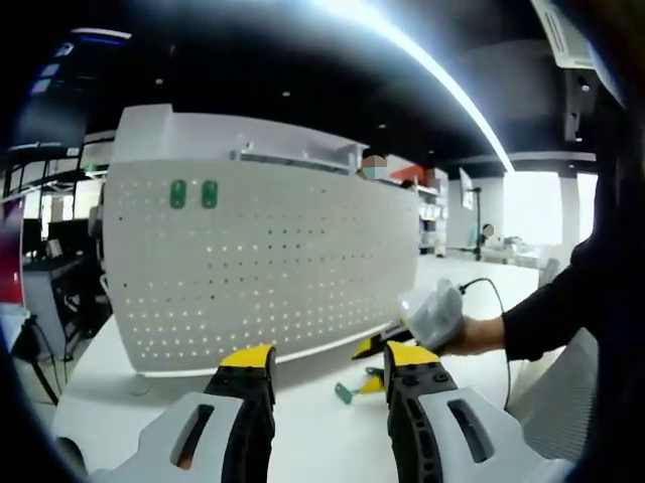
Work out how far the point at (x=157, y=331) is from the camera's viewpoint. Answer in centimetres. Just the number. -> 25.0
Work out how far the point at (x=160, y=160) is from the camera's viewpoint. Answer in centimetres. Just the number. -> 23.4
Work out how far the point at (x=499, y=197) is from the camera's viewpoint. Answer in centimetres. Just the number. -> 394.8
